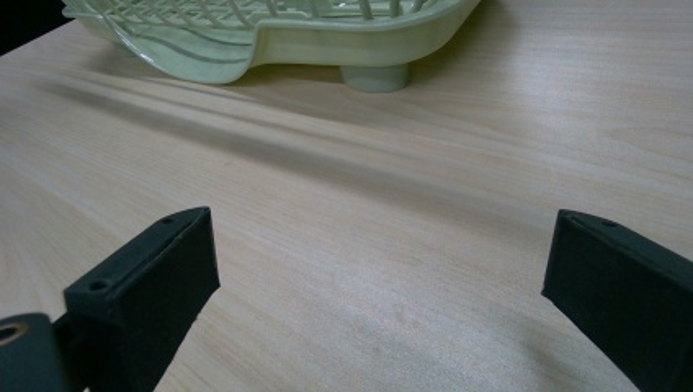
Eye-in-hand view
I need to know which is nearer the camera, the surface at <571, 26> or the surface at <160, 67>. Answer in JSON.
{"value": "surface at <571, 26>"}

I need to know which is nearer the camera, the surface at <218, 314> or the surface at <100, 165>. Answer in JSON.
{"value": "surface at <218, 314>"}

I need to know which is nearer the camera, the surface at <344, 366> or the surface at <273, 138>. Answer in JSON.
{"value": "surface at <344, 366>"}

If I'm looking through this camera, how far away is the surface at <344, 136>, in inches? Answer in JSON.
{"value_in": 7.8}

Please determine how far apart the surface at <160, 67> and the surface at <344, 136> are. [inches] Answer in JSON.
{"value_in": 7.8}

